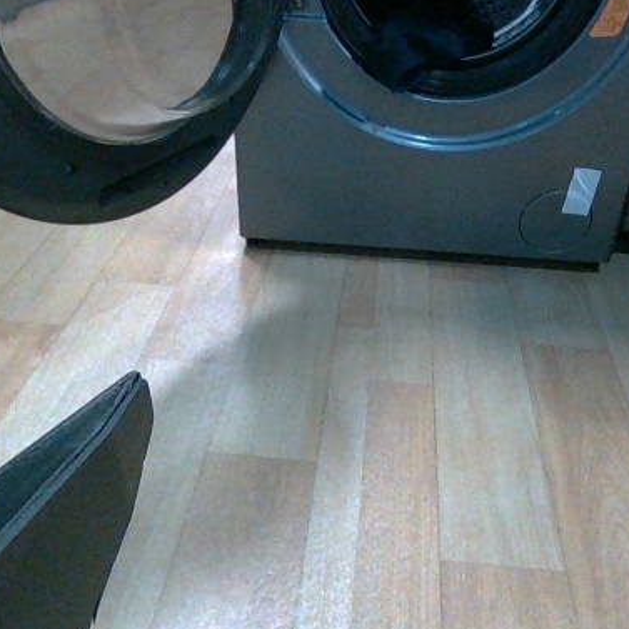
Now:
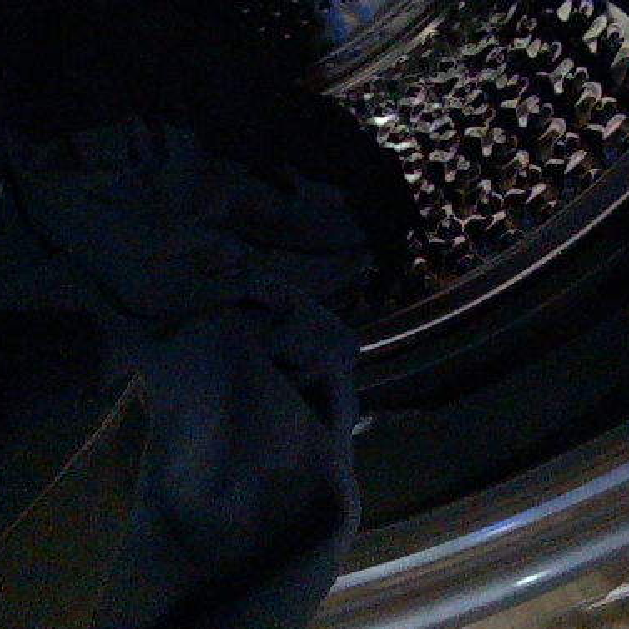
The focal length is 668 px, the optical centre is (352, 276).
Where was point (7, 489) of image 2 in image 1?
on the gripper
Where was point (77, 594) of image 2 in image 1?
on the gripper
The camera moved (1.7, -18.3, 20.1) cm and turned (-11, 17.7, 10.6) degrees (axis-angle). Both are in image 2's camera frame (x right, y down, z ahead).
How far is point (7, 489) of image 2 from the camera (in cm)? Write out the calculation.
Same point in image 1: it moves with the camera, so can't triangulate
Depth ~ 7.3 cm
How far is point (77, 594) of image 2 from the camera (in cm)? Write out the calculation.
Same point in image 1: it moves with the camera, so can't triangulate
Depth ~ 8.1 cm
